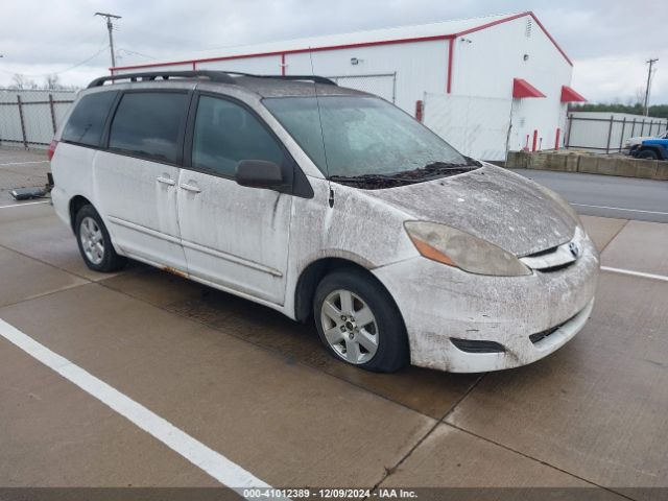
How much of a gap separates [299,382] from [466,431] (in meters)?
1.05

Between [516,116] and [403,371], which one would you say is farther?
[516,116]

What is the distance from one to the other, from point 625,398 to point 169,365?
2.84 meters

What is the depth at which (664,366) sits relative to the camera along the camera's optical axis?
356 centimetres

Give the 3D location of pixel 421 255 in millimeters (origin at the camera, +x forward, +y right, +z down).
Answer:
(2975, 479, 26)

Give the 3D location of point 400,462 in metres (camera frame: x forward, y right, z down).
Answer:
(2.64, 0.32, 1.03)

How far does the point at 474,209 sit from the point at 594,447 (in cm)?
144

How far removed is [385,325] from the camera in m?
3.16

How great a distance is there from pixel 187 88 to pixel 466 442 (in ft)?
10.8

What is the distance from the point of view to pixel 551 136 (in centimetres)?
3023

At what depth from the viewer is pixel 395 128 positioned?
4.31 m

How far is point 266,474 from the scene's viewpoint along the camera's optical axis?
256 centimetres

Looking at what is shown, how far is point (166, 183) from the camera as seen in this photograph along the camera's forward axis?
168 inches

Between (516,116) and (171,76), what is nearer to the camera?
(171,76)

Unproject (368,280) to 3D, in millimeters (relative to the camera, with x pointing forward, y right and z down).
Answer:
(3223, 208, 177)

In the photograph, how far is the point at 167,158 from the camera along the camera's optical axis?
170 inches

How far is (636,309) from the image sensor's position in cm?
458

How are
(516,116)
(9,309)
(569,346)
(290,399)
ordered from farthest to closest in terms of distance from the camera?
1. (516,116)
2. (9,309)
3. (569,346)
4. (290,399)

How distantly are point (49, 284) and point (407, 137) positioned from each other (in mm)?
3638

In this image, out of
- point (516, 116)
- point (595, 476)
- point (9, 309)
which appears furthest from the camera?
point (516, 116)

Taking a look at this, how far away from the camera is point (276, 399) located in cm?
319

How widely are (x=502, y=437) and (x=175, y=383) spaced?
1945mm

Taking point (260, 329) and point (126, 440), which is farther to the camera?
point (260, 329)
